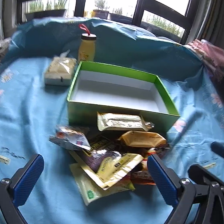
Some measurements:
Checking: how far is the tissue pack at x=60, y=73 from point x=135, y=193 in cm? Round it. Say it as you would aloud.
Answer: Thirty-seven centimetres
Checking: how far is point x=116, y=211 from point x=198, y=110 in cm? Round it. Say it as you would aloud.
Answer: Fifty-one centimetres
Checking: how far is point x=29, y=55 from point x=41, y=77 in cm? Round it. Say it as you would aloud.
Answer: Twenty-eight centimetres
Checking: how far is point x=35, y=100 from point x=188, y=160 in cm? Round it. Say it as you would aloud.
Answer: Forty-four centimetres
Could you estimate how far the tissue pack at x=60, y=73 is from the camera in cm? Round it. Say it as you would aloud.
Answer: Thirty-four centimetres
From this vantage point, how far off is point x=198, y=110 in cm? Round it. Say it as you would aloud.
Answer: Forty-five centimetres
Looking at this photo, what's the depth of point x=116, y=211 in cm? Round it. Say it as you would aloud.
Answer: Sixteen centimetres
